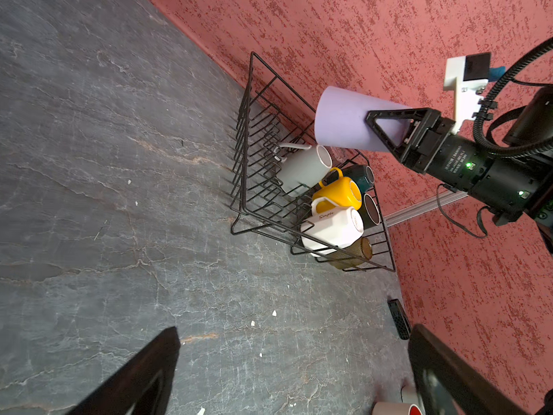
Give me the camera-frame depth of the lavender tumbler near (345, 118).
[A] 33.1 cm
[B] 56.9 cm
[A]

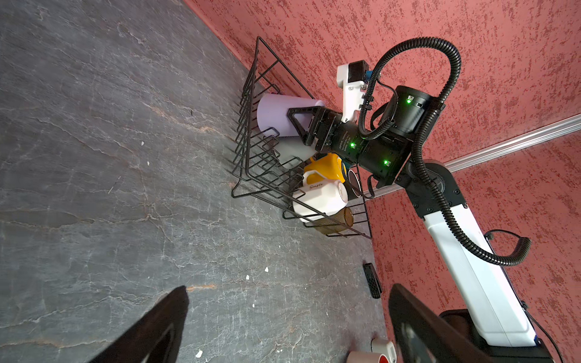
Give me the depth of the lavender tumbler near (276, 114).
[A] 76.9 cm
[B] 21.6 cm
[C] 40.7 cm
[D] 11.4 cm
[C]

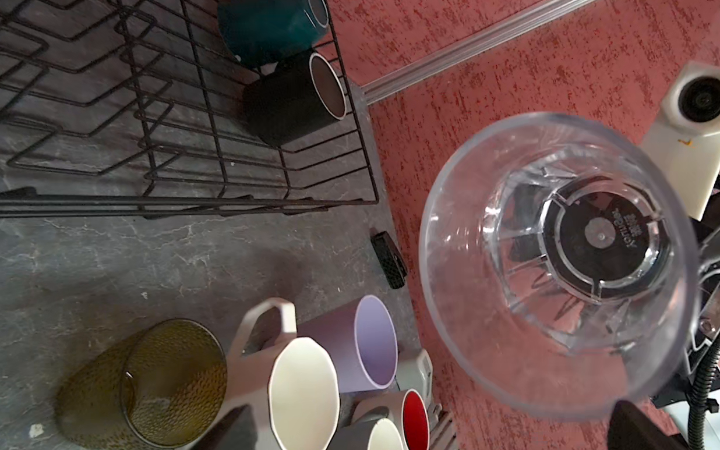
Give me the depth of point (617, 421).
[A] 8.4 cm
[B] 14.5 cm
[A]

